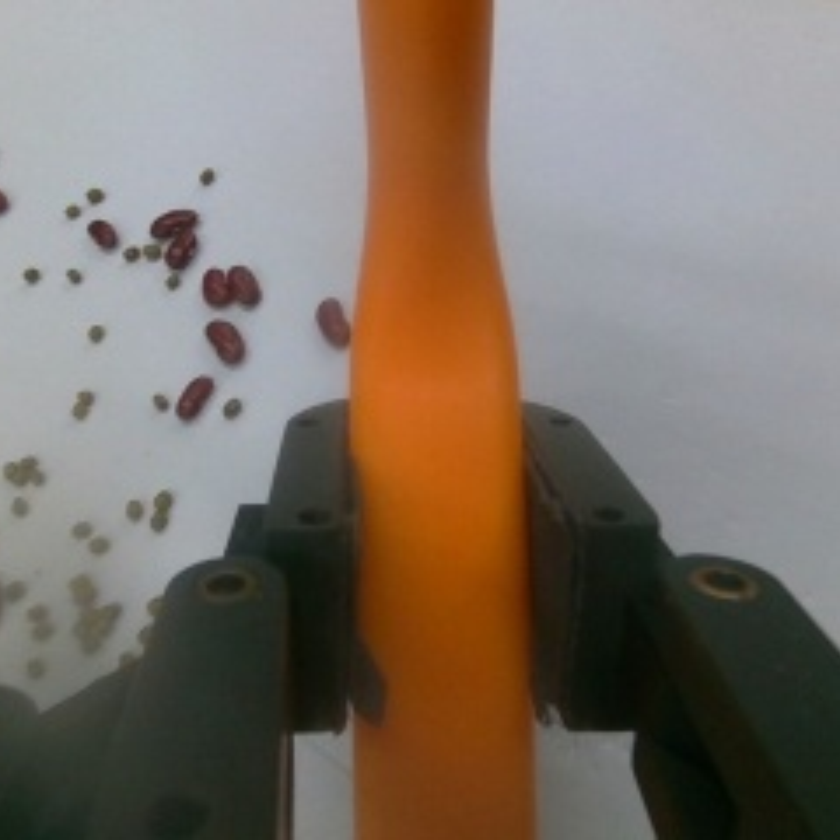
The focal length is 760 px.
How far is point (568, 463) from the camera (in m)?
0.09
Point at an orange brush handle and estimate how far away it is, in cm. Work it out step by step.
Position in the image: (446, 775)
Endpoints: (351, 422), (519, 417)
Size in pixels = √((519 - 351)² + (422 - 417)²) = 168 px
Physical size ≈ 1.9 cm
Distance from the camera = focal length · physical size / size in pixels = 760 · 1.9 / 168 = 8.6 cm
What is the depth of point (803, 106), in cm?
24.3
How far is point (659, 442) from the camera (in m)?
0.20
